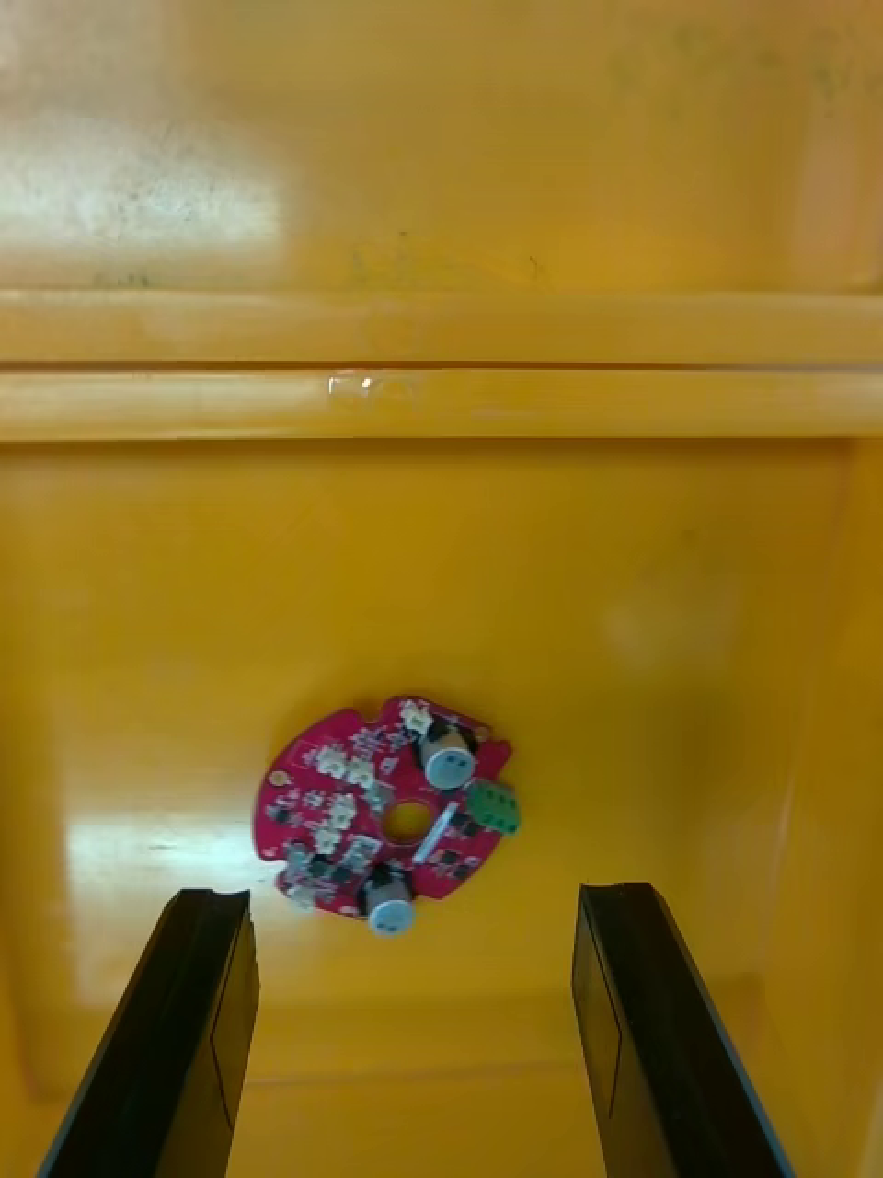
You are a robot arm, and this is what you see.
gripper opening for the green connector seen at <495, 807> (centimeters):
2.0
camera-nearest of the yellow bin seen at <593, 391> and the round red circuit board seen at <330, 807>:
yellow bin
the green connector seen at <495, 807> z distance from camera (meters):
0.248
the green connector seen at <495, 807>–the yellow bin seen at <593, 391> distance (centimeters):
14.9
